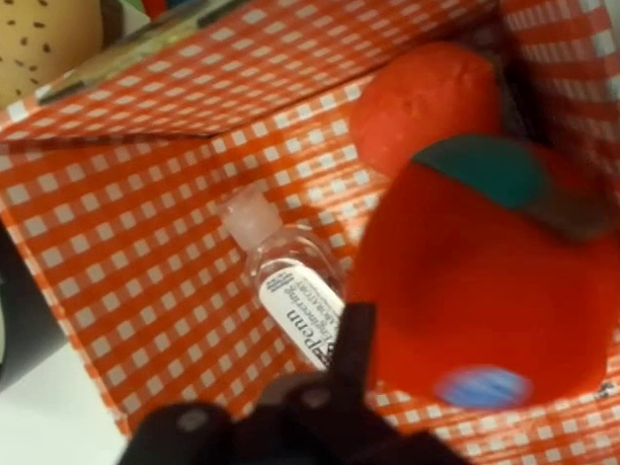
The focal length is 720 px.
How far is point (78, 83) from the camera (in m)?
0.20
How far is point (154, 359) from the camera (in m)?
0.25
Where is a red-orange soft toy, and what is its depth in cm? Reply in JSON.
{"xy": [427, 102], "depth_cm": 22.0}
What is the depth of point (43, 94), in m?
0.20
